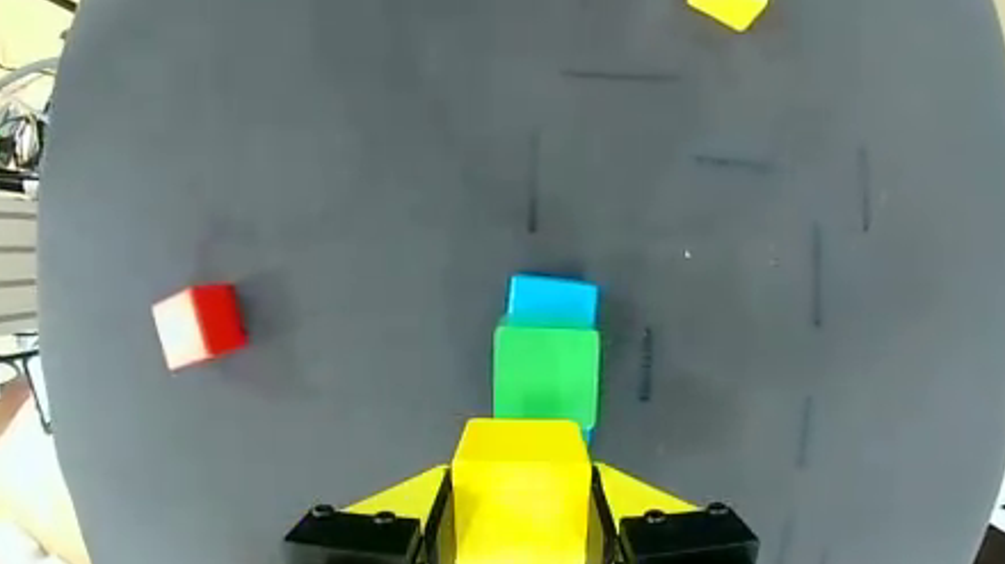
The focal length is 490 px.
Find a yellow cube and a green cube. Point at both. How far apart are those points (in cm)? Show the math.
Yellow cube: at (519, 480), depth: about 9.4 cm
Green cube: at (549, 375), depth: about 13.6 cm
Difference in the image plane: about 1.7 cm
Depth difference = 13.6 - 9.4 = 4.2 cm
Straight-line distance = sqrt(difference in the image plane^2 + depth difference^2) = sqrt(1.7^2 + 4.2^2) = 4.5 cm
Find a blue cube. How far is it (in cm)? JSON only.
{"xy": [553, 302], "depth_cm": 16.3}
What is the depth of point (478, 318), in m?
0.19
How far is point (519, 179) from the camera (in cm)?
19.0
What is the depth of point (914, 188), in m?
0.19
